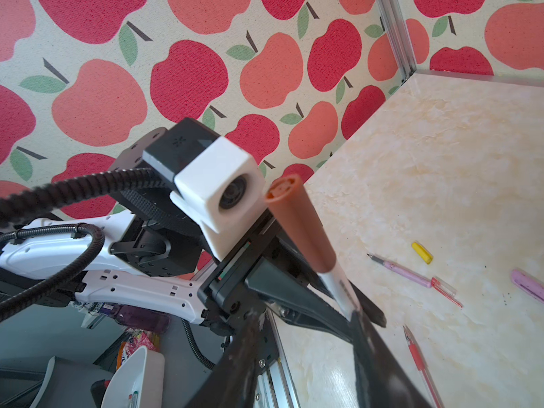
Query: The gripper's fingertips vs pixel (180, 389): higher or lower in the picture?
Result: Higher
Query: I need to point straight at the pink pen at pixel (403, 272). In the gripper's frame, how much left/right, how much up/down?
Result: 17.6 cm right / 21.0 cm down
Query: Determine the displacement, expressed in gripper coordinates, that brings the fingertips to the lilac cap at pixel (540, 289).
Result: 30.2 cm right / 14.5 cm down / 14.2 cm forward
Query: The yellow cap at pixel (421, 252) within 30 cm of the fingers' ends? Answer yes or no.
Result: No
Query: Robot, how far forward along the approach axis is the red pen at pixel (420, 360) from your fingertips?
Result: 12.6 cm
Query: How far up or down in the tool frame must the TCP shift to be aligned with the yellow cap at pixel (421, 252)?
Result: 17.8 cm down
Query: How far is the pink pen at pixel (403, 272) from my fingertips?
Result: 36.3 cm
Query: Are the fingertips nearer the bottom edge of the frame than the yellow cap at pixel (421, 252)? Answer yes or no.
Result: Yes
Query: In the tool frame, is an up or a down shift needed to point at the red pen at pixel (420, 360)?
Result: Down
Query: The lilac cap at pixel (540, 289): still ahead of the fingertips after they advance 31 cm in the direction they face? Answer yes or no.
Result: No
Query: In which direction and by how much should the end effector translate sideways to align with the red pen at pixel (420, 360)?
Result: 16.5 cm right
